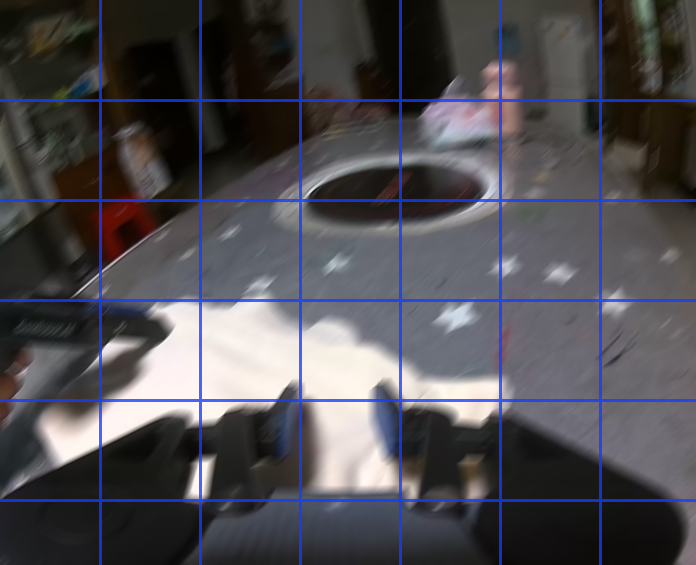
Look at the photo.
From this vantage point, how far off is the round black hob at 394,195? approximately 43.0 centimetres
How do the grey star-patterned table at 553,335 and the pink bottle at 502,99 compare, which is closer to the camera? the grey star-patterned table
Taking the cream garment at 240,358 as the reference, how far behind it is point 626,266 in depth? approximately 4.7 centimetres
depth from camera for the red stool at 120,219 approximately 165.5 centimetres
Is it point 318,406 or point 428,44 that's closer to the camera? point 318,406
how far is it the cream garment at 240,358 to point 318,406 approximately 6.5 centimetres
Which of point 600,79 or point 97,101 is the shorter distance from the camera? point 97,101
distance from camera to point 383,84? approximately 394.6 centimetres
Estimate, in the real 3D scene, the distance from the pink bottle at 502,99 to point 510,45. approximately 412.8 centimetres
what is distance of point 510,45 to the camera approximately 331.6 centimetres
